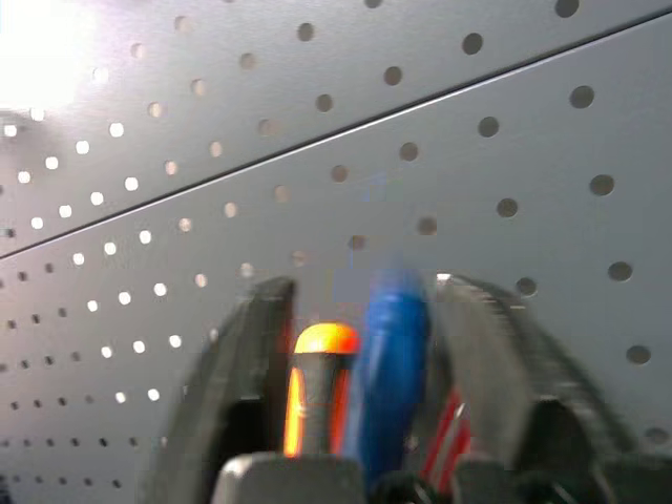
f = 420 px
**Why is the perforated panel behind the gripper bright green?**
It isn't green, the panel is grey.

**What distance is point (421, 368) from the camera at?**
Roughly 114 mm.

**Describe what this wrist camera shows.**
Dark gripper fingers at the bottom of the view are around a blue object and an orange-and-black handle-like object, with grey perforated metal panels behind.

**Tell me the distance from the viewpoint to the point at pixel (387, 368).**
Roughly 112 mm.

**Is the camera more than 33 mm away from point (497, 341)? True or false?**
True.

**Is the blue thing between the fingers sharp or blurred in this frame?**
Blurred

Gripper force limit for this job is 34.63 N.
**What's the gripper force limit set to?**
34.63 N

